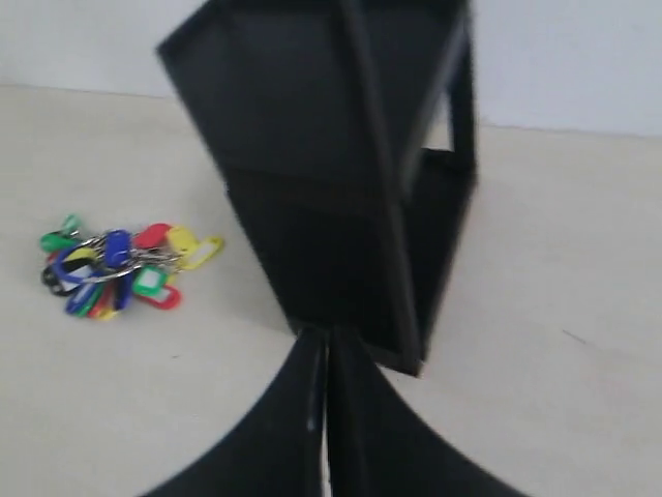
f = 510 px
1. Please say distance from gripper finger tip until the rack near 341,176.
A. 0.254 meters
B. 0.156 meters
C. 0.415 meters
B
